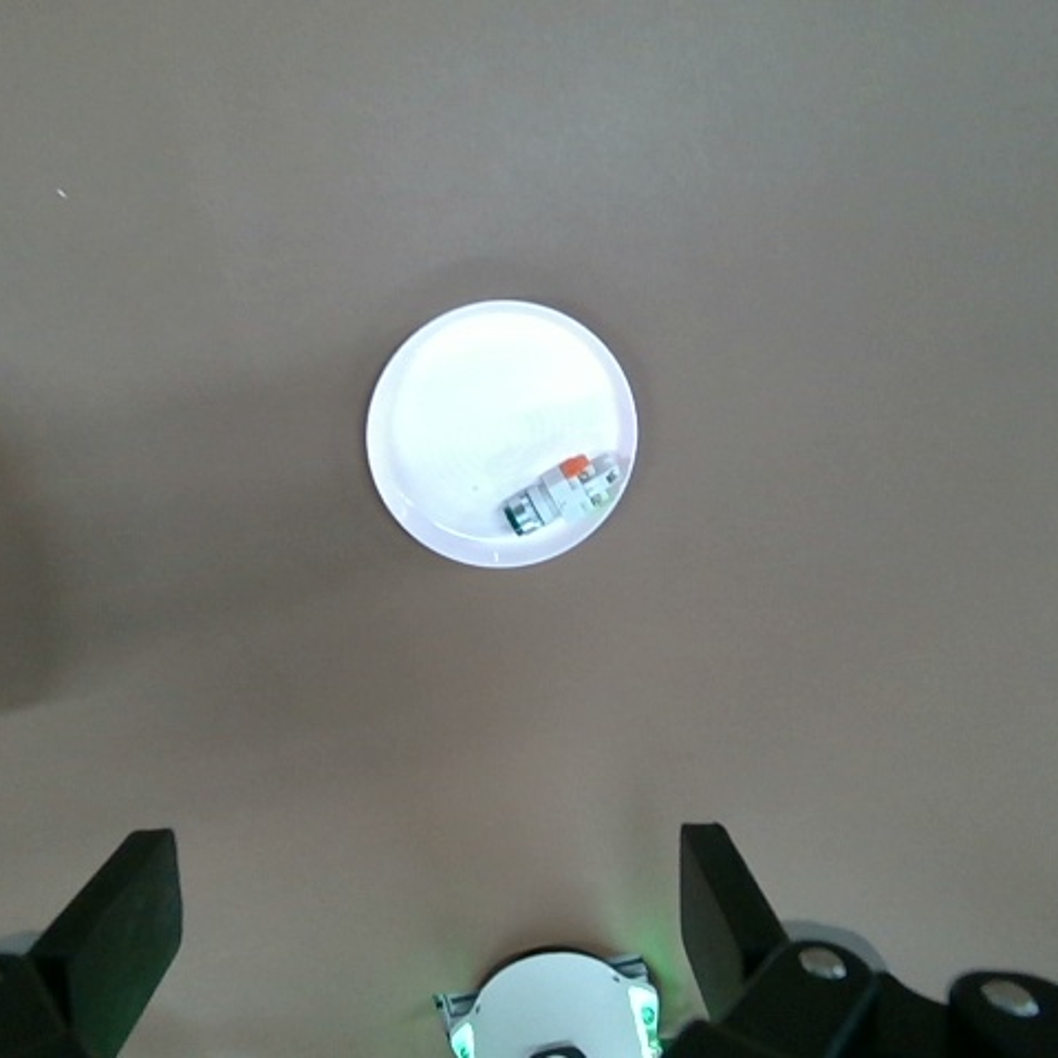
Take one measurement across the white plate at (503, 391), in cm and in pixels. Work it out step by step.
Physical size ~ 18.5 cm
Edges: (366, 434), (635, 434)
Size in the image = 635 - 366 = 269 px
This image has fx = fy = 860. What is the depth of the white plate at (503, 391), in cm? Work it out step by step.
Depth = focal length * physical size / size in the image = 860 * 18.5 / 269 = 59.1 cm
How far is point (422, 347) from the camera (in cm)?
56.8
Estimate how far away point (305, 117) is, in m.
0.528
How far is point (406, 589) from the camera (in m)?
0.630
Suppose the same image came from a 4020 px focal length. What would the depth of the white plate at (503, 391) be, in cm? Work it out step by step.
Depth = focal length * physical size / size in the image = 4020 * 18.5 / 269 = 276.5 cm
